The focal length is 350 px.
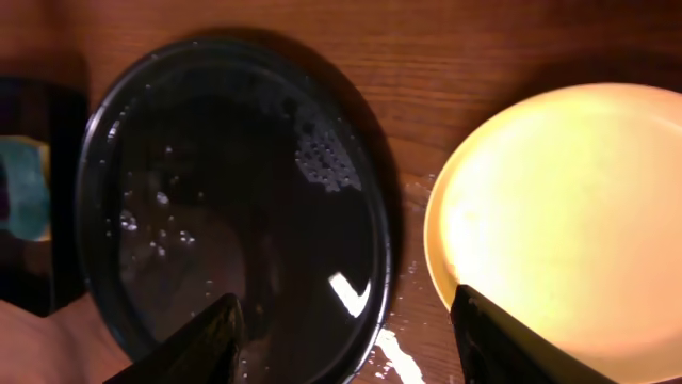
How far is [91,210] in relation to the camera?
0.386 m

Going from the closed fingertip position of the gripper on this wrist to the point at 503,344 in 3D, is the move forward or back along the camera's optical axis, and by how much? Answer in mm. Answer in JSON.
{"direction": "back", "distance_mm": 29}

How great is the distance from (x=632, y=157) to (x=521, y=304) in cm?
11.8

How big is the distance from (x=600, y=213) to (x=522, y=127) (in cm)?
7.6

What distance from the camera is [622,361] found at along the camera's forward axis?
223mm

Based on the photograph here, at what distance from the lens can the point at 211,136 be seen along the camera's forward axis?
0.326m

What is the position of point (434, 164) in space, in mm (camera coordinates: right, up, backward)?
(73, 19, -261)

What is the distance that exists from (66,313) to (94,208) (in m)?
0.169

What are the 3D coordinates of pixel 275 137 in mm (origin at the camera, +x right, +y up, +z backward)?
(-54, 47, -302)

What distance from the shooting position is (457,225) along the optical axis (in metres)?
0.250

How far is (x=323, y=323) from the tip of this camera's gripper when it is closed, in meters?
0.227

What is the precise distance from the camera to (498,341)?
0.222 ft

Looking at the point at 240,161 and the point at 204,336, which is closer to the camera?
the point at 204,336

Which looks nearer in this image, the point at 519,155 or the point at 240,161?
the point at 519,155

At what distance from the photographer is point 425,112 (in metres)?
0.259

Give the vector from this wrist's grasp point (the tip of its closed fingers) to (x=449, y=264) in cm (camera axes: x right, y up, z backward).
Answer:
(8.2, -1.9, -15.9)

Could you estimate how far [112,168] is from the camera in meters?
0.376

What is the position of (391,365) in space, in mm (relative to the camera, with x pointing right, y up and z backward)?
(46, -148, -292)

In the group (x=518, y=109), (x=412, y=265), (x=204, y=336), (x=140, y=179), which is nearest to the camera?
(x=204, y=336)

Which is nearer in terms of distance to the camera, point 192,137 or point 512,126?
point 512,126

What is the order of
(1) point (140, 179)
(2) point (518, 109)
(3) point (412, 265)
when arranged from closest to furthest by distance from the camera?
(2) point (518, 109) → (3) point (412, 265) → (1) point (140, 179)

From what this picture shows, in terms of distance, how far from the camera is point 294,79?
27.8 cm

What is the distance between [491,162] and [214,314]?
20.8cm

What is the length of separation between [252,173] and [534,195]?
0.227 meters

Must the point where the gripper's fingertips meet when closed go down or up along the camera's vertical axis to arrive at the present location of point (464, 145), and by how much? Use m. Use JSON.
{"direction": "up", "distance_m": 0.064}

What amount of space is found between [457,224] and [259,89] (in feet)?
0.649

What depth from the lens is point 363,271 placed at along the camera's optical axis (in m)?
0.287
